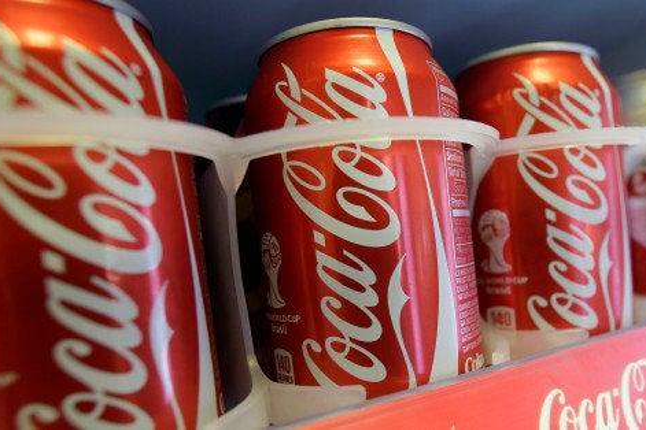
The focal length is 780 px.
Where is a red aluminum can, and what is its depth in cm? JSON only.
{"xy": [361, 215], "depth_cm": 24.6}
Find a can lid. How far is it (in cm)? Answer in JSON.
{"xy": [346, 26], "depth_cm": 26.7}
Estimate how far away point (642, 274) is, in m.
0.392
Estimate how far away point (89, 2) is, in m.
0.222
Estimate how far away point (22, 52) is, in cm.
20.2
